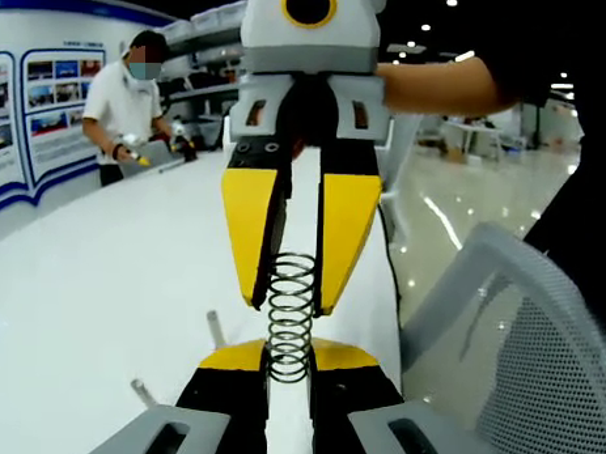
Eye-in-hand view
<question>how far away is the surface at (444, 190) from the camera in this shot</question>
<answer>309.6 cm from the camera.</answer>
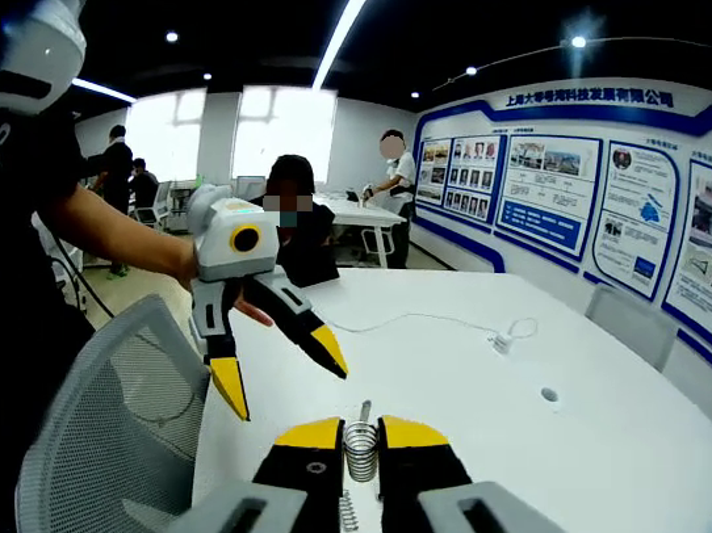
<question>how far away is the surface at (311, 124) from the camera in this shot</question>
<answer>422.4 cm from the camera.</answer>
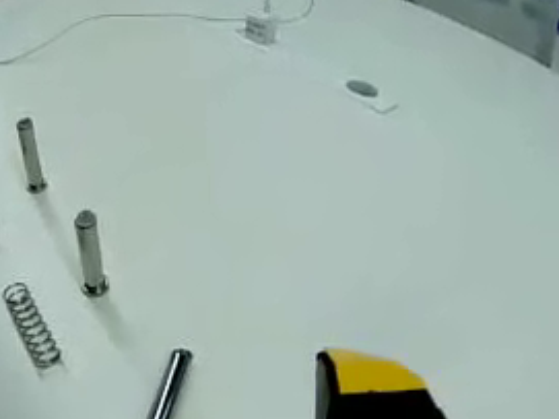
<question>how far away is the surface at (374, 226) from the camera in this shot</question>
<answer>32.3 cm from the camera.</answer>
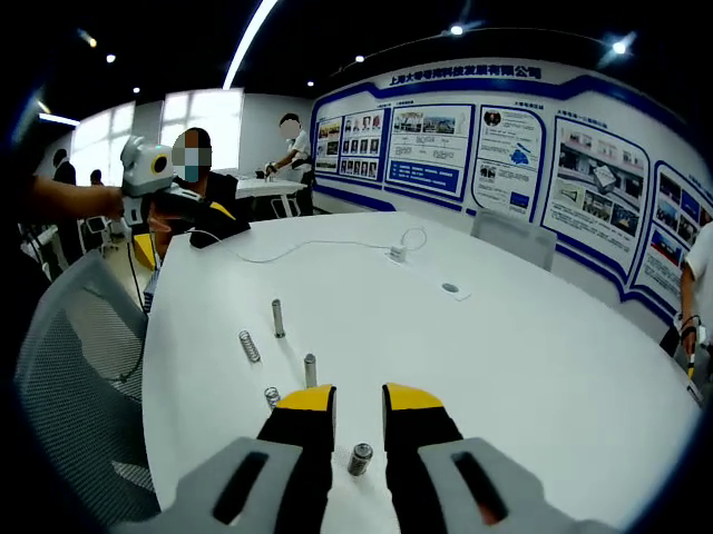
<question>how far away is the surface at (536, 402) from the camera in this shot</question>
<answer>22.2 cm from the camera.</answer>
